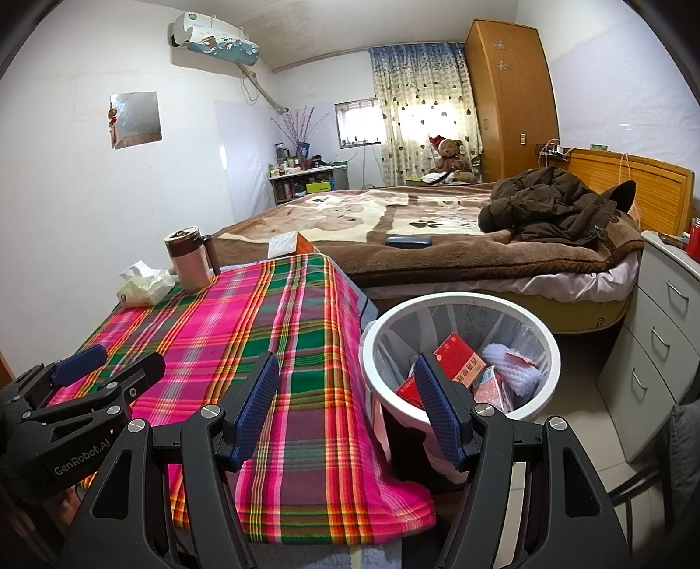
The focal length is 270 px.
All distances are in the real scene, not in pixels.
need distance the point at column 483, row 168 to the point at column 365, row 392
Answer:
2.7 meters
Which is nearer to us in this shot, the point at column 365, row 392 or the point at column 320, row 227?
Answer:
The point at column 365, row 392
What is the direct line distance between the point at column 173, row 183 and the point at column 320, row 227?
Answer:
1.2 meters
